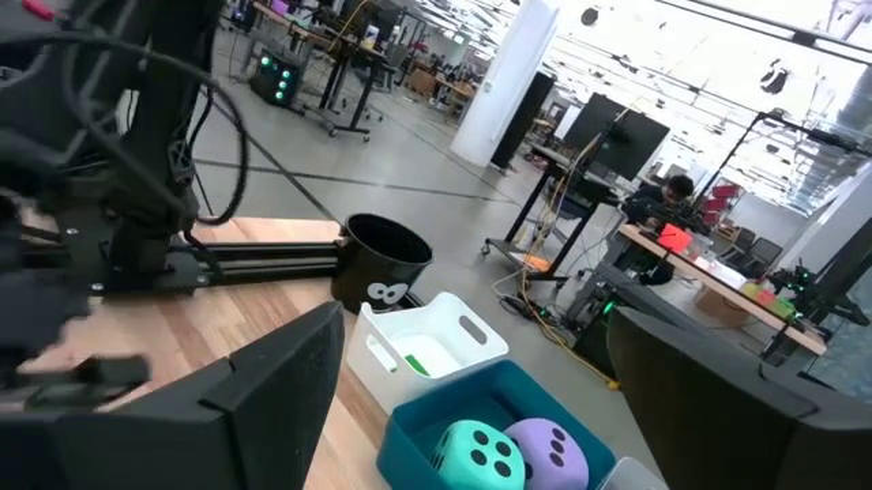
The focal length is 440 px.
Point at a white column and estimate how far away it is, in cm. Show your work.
Position in the image: (500, 75)
Endpoints: (490, 70), (528, 88)
Span in the image = sqrt((528 - 490)**2 + (88 - 70)**2) = 42 px
Real span ~ 52.7 cm
Distance = focal length * real span / span in the image = 440 * 52.7 / 42 = 552.1 cm
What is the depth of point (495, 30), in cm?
581.4
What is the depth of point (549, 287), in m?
3.826
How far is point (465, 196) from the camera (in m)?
5.272
